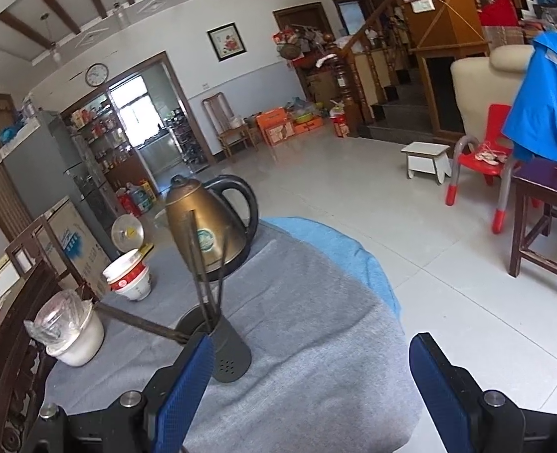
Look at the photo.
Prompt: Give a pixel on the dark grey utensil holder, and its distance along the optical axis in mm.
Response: (223,353), 396 mm

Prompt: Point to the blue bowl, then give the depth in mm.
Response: Not in frame

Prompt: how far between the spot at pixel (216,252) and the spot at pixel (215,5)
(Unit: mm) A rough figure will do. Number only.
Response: 4843

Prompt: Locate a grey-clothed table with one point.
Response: (310,373)

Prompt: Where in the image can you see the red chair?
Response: (480,153)

